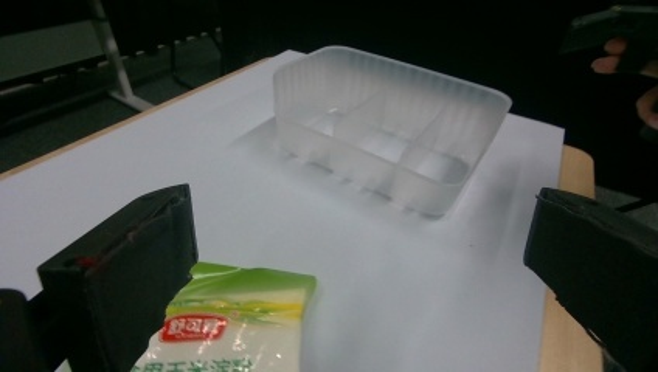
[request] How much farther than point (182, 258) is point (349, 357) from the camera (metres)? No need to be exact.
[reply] 0.16m
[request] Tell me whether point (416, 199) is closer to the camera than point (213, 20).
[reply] yes
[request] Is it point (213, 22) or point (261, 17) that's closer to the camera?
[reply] point (261, 17)
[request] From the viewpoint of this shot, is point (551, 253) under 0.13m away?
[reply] yes
